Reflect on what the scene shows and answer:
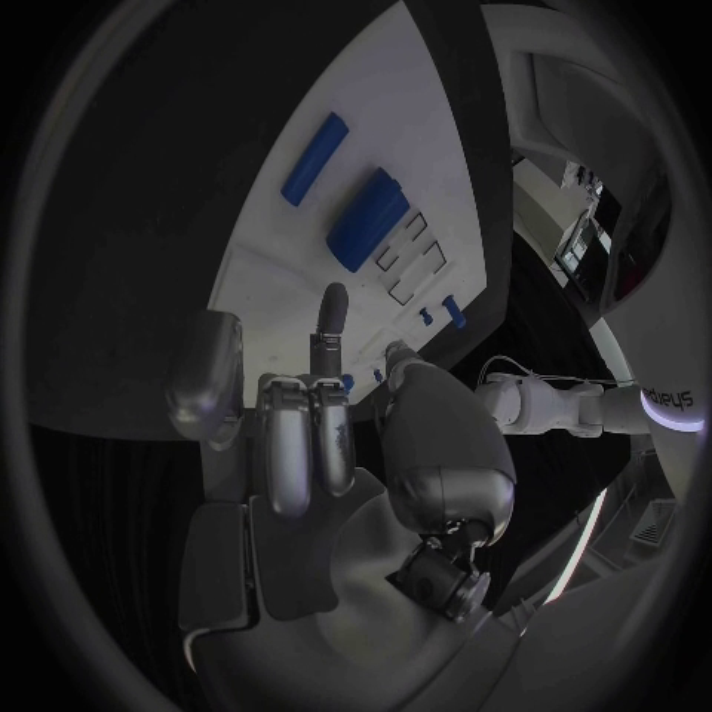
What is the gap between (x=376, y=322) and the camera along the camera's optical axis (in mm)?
267

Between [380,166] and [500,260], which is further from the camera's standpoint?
[500,260]

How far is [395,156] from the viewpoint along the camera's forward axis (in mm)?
118

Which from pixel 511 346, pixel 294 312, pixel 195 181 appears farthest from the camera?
pixel 511 346

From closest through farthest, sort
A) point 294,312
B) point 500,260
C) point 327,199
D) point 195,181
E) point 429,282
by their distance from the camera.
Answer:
point 195,181 → point 327,199 → point 294,312 → point 429,282 → point 500,260

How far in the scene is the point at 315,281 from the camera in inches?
6.97

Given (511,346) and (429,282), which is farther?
(511,346)

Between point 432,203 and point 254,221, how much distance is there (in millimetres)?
155

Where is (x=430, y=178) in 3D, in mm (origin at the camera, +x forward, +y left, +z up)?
(140, -69, 123)

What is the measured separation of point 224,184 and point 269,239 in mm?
45

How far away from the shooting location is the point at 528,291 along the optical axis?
1033 millimetres

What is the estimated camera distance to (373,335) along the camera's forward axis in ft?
0.942

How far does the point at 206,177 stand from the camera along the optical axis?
0.265 ft

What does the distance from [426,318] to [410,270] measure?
10.0 cm

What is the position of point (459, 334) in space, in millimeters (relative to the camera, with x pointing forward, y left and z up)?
(458, -270, 41)

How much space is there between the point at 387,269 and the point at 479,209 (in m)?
0.140

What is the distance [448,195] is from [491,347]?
1.326 metres

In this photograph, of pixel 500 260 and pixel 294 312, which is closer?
pixel 294 312

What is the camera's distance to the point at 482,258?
10.35 inches

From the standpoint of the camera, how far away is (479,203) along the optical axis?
18.1 centimetres

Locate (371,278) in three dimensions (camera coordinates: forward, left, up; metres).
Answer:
(0.204, -0.021, 0.065)

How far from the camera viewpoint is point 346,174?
0.117 meters

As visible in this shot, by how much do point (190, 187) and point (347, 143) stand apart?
3.91 inches
